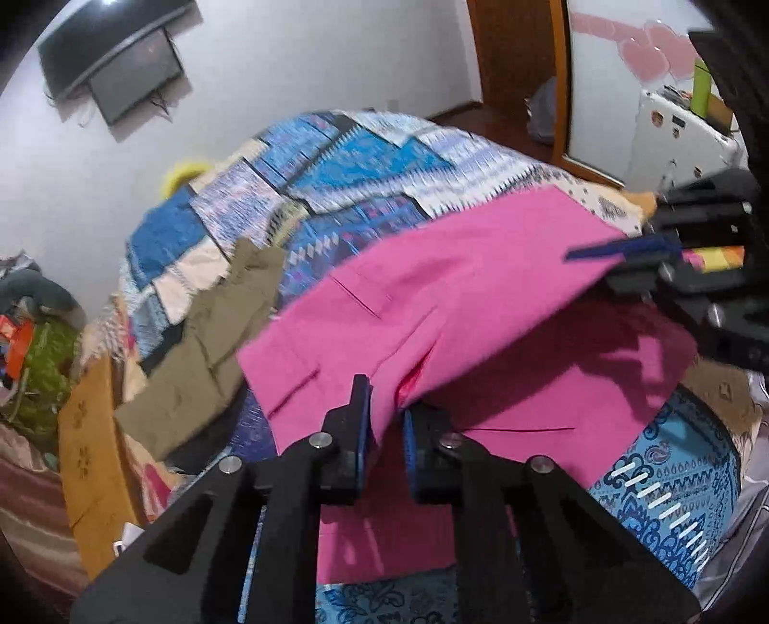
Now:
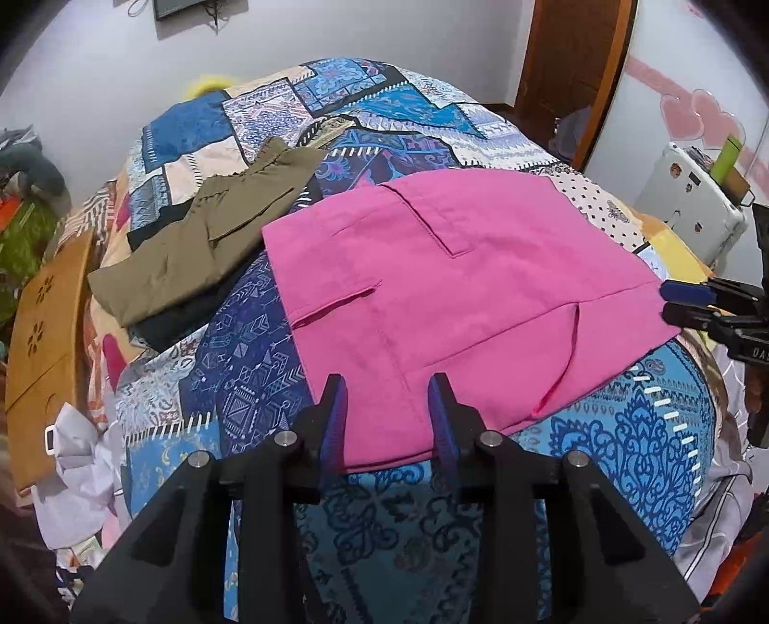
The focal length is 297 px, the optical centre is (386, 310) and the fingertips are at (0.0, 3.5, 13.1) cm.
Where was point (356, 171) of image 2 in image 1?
[320, 274]
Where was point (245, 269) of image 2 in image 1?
[247, 391]
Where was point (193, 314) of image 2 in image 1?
[215, 439]
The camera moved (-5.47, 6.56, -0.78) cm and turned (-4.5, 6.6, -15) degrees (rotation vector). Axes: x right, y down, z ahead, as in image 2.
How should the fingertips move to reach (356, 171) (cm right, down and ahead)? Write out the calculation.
Match in image 1: (320, 274)
Lens distortion: small
Without the rotation = (320, 274) rotated by (4.5, -6.6, 15) degrees = (297, 227)
Parallax in x = 297 - 356 = -59 px
Pixels from centre = 297 - 386 = -89 px
Depth = (focal length · move right - pixels from centre · move ahead) / parallax = (297 · (-5.47) - (-89) · (-0.78)) / (-59) = (-1624.59 - 69.42) / (-59) = -1694.01 / (-59) = 28.7 cm
Right of the camera ≈ -3.1 cm
Down from the camera ≈ -14.6 cm
From the fingertips = (right, down, depth) - fingertips = (-3.1, -14.6, 28.7) - (0.0, 3.5, 13.1) = (-3.1, -18.1, 15.6) cm
Between the fingers? no
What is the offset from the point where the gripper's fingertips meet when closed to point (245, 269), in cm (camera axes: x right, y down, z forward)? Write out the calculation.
Match in image 1: (247, 391)
Lens distortion: too large to triangulate
Estimated depth ≈ 28.9 cm
Right of the camera ≈ -15.0 cm
Down from the camera ≈ -4.3 cm
From the fingertips = (right, down, depth) - fingertips = (-15.0, -4.3, 28.9) - (0.0, 3.5, 13.1) = (-15.0, -7.8, 15.8) cm
Between the fingers? no
